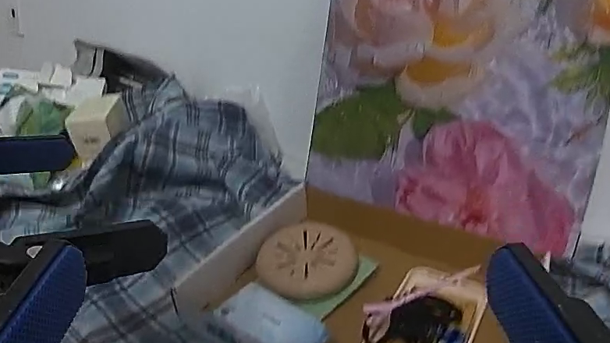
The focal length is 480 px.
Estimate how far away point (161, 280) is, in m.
0.39
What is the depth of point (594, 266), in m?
0.33
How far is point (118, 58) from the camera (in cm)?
68.5
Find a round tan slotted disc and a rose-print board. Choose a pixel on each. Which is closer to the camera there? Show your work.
Round tan slotted disc: pixel (307, 259), depth ≈ 37.1 cm
Rose-print board: pixel (472, 47), depth ≈ 40.9 cm
Depths: 37.1 < 40.9
Answer: round tan slotted disc
